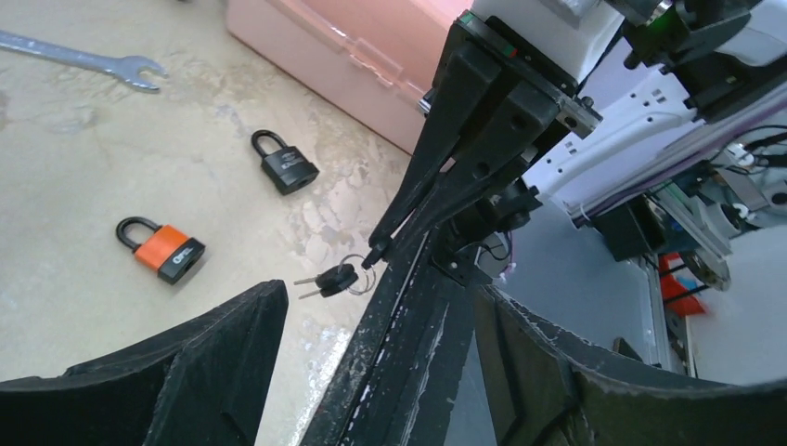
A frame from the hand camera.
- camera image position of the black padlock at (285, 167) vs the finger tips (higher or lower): higher
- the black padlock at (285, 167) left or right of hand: left
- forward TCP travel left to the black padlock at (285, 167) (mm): 292
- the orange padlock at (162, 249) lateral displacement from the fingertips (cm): left by 21
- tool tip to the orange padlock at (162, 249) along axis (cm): 15
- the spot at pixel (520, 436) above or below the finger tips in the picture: below
